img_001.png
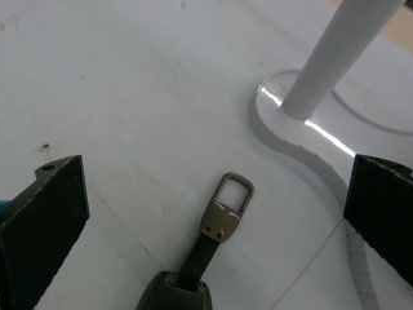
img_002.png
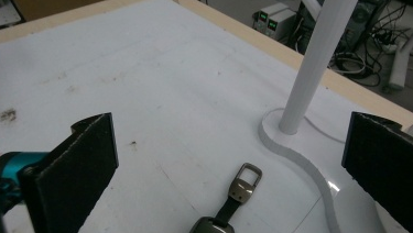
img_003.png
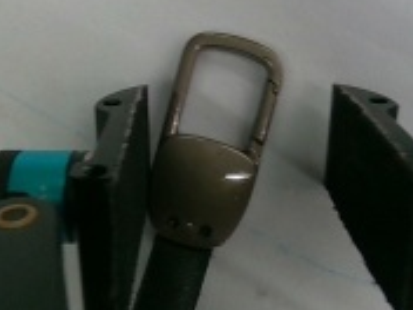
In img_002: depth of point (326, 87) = 0.33 metres.
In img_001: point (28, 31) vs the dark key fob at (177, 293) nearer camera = The dark key fob at (177, 293).
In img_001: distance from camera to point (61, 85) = 0.19 metres.
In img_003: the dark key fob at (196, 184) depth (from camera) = 0.10 metres.
